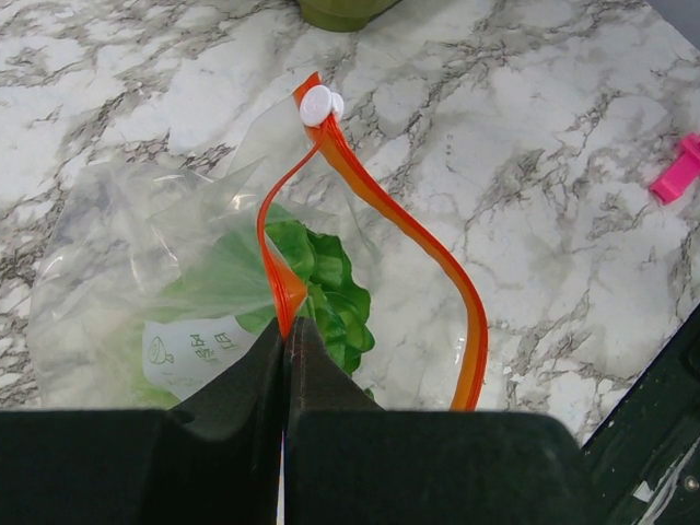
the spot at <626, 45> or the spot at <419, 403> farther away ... The spot at <626, 45>.
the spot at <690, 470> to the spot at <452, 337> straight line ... 22.5 centimetres.
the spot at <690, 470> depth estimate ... 40.8 centimetres.
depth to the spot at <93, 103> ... 38.9 centimetres.
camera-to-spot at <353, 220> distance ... 41.3 centimetres.
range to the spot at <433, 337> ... 39.5 centimetres.
